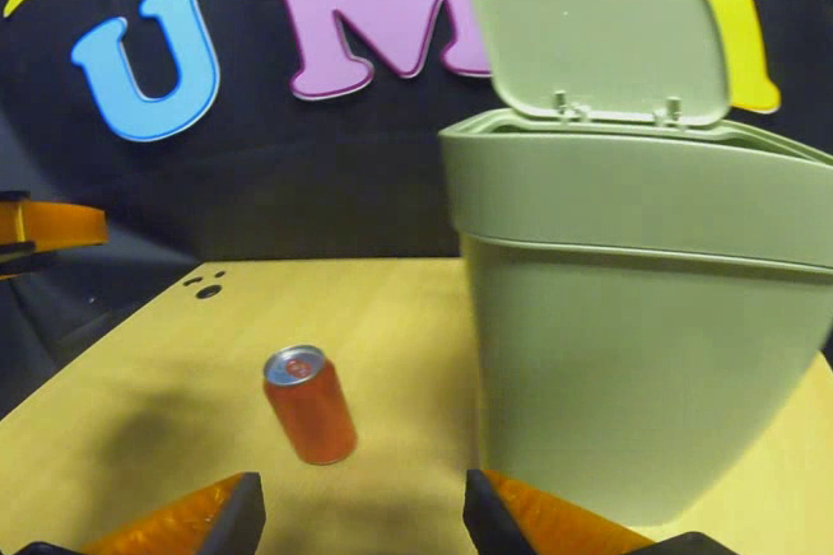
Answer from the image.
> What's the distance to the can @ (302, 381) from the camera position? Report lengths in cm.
I'd say 30.4 cm.
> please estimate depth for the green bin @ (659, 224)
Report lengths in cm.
It's about 10.5 cm away.
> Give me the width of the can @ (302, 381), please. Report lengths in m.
Somewhere near 0.057 m.
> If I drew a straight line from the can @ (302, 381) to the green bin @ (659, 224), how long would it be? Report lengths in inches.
Around 10.2 in, point to point.
